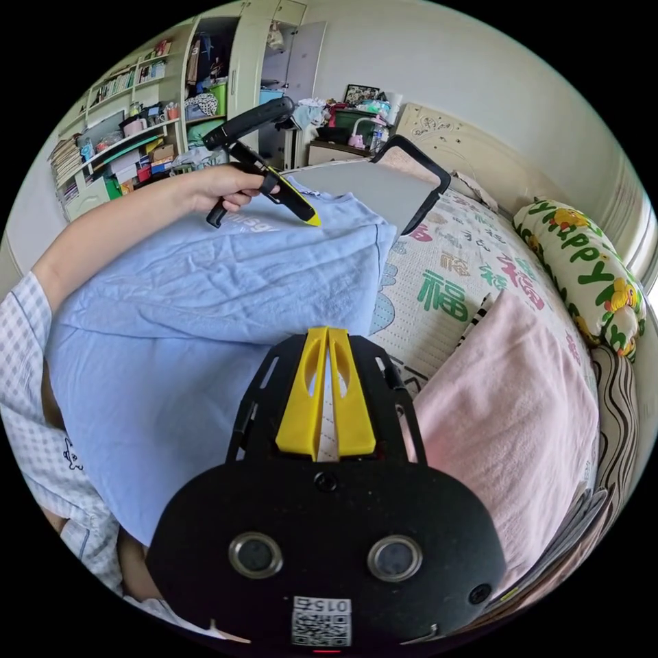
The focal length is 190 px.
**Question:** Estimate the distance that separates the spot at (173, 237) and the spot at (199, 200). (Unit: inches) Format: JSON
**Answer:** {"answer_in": 4.9}

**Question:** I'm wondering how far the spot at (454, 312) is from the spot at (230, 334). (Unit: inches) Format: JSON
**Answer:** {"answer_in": 12.1}

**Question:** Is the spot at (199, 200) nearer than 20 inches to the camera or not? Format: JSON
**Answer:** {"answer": true}

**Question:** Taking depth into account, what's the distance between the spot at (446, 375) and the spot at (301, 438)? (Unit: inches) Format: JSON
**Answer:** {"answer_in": 6.4}

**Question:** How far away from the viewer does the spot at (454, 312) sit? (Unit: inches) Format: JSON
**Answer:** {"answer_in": 10.4}

